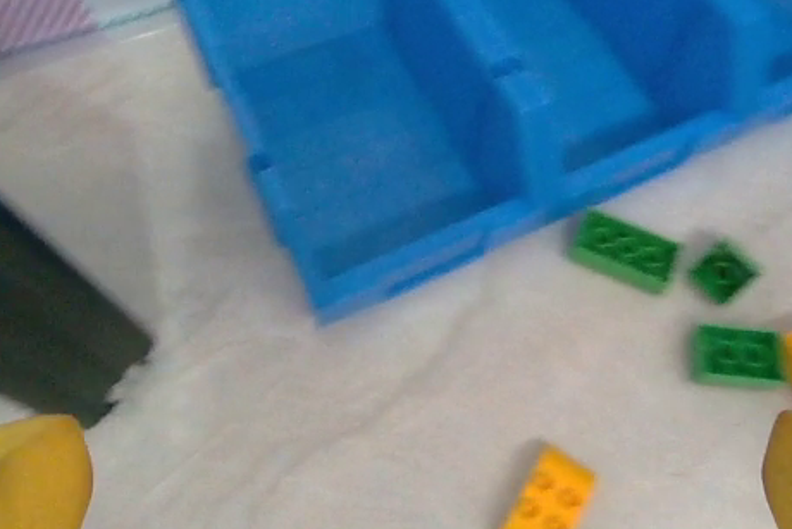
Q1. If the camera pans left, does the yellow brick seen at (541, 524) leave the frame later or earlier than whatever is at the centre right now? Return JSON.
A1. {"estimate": "earlier"}

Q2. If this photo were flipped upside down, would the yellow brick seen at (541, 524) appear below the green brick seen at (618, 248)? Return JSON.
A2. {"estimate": "no"}

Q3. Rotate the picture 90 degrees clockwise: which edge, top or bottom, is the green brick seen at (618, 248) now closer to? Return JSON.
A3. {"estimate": "bottom"}

